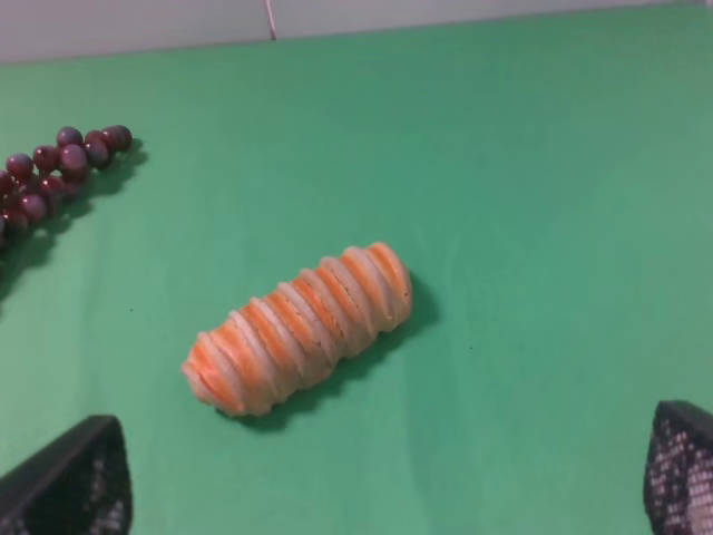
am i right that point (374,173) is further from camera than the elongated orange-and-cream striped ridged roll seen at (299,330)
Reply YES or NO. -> YES
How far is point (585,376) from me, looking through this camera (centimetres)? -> Close to 40.1 cm.
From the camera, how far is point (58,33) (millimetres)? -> Estimated at 648 mm.
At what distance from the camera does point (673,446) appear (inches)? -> It's 4.1 in away.
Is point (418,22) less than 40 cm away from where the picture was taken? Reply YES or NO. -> NO
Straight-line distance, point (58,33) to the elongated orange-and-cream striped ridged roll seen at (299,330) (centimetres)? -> Roughly 45.0 cm.
